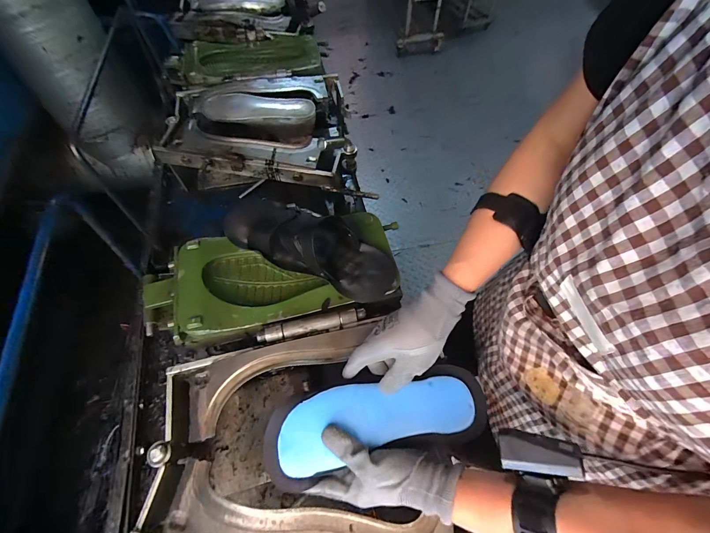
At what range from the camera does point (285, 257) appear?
52.7 cm

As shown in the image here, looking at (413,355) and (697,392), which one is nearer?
(697,392)

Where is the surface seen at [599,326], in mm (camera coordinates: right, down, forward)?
(175, 43, 228)

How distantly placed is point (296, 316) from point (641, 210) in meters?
0.42

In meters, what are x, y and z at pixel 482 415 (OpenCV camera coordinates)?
(0.169, 0.197, 0.420)

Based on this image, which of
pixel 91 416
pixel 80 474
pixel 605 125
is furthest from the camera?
pixel 91 416

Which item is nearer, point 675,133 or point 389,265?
point 675,133

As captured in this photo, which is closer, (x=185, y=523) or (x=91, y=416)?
(x=185, y=523)

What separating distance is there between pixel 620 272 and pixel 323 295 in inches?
14.86

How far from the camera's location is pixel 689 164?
0.593 ft

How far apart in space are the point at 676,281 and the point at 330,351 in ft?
1.22

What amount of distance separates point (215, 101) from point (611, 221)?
0.82 metres

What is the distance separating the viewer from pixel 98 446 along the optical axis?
3.633 feet

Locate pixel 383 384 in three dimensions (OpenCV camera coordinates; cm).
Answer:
(3.5, 14.6, 39.2)

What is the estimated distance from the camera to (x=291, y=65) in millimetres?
854

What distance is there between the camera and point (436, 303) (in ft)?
1.18

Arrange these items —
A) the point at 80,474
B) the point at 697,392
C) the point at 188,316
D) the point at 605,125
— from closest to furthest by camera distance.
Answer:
the point at 697,392 < the point at 605,125 < the point at 188,316 < the point at 80,474

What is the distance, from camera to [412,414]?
396mm

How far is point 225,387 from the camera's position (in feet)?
1.41

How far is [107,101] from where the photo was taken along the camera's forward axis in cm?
120.9

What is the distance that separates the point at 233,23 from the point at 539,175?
108.7 cm

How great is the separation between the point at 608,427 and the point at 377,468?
0.24 metres

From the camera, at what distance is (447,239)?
1571 millimetres
